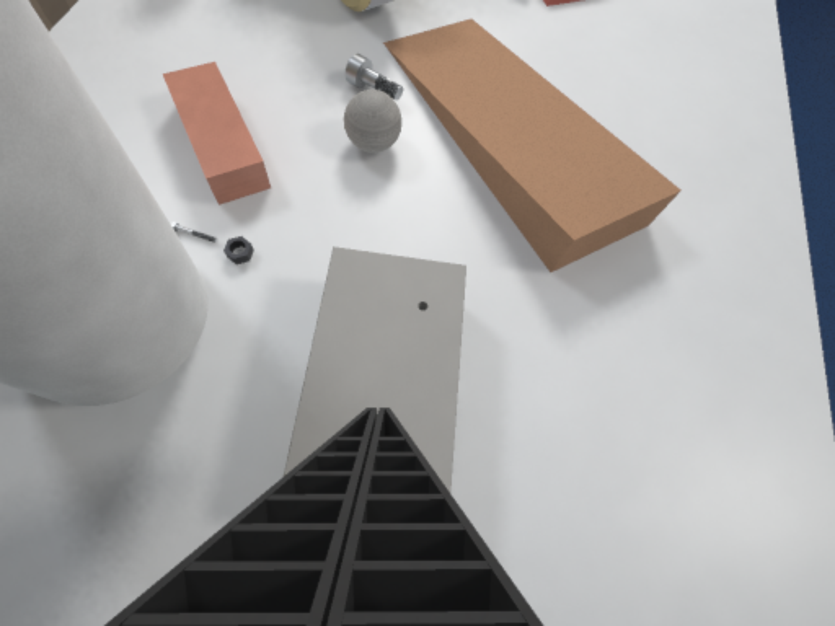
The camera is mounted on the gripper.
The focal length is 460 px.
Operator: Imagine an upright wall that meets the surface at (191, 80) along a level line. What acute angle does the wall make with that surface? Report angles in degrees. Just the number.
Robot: 90
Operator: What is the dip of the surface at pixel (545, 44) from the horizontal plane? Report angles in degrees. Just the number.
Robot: 0
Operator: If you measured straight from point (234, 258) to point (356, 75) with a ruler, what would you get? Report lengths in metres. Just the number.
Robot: 0.149
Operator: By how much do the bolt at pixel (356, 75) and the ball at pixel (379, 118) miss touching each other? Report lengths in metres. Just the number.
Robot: 0.018
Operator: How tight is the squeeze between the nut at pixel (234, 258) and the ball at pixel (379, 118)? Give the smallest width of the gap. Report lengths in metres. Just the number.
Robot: 0.087
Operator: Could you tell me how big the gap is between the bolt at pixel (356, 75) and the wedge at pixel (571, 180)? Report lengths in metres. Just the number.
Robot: 0.015
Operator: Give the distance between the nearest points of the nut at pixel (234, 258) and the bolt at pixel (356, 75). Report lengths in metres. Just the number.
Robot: 0.134
